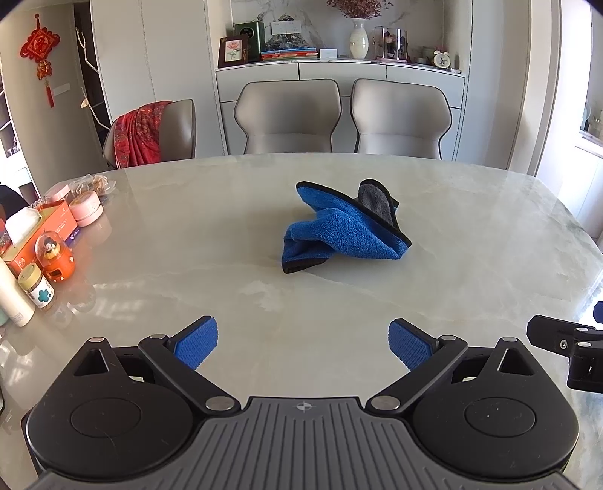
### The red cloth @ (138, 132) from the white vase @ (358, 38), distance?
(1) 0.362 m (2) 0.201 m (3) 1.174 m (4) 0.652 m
(3)

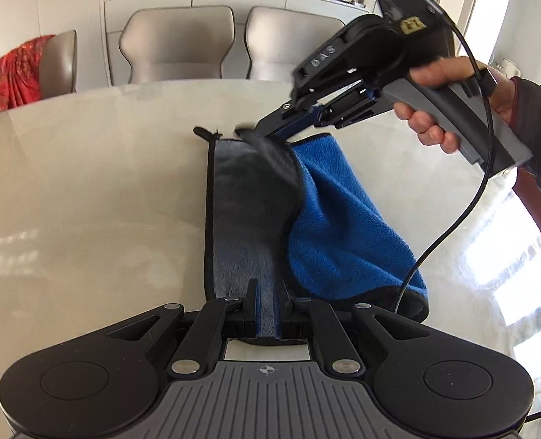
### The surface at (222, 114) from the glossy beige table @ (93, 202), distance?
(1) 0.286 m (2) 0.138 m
(1)

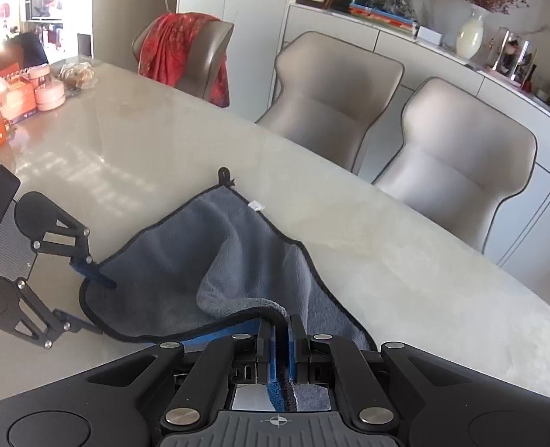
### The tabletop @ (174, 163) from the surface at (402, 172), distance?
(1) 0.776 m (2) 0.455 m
(1)

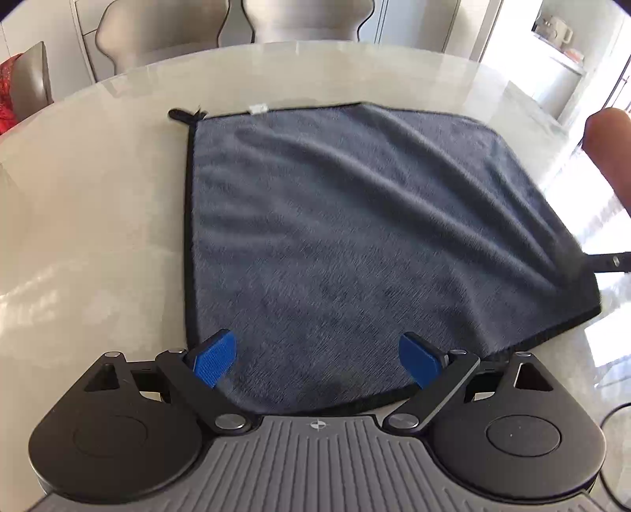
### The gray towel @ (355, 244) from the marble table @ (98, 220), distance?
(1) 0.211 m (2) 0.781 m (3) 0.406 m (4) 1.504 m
(1)

